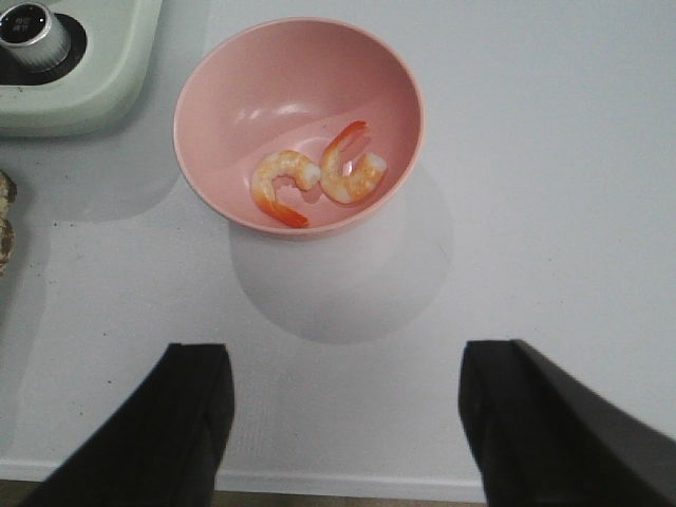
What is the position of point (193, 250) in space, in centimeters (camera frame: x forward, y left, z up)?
(31.8, 8.6, -0.6)

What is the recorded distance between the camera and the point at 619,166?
0.328 metres

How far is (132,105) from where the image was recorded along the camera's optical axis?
327 mm

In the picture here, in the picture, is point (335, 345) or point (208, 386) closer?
point (208, 386)

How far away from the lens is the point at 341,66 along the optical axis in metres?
0.316

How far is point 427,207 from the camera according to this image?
1.057ft

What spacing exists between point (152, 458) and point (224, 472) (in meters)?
0.215

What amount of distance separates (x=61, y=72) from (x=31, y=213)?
9.4 cm

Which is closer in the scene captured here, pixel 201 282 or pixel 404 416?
pixel 404 416

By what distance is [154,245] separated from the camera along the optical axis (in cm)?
32.0

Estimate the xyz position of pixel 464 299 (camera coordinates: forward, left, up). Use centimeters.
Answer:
(30.1, -7.5, -3.4)

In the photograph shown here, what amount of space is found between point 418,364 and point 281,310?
3.30 inches

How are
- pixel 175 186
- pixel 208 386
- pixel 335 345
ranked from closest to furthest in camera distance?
pixel 208 386 < pixel 335 345 < pixel 175 186

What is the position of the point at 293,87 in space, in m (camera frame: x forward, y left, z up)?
(0.328, 0.026, 0.097)

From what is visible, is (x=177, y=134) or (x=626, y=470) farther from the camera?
(x=177, y=134)

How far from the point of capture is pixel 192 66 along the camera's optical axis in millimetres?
367

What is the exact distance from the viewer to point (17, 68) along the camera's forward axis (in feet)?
0.957

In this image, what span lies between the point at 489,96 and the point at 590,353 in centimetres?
17.4

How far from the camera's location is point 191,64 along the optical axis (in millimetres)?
367

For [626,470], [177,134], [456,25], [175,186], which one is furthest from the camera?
[456,25]

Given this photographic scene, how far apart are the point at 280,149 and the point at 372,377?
0.494 feet

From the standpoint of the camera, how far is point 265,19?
380mm

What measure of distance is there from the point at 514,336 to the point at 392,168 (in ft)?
0.384
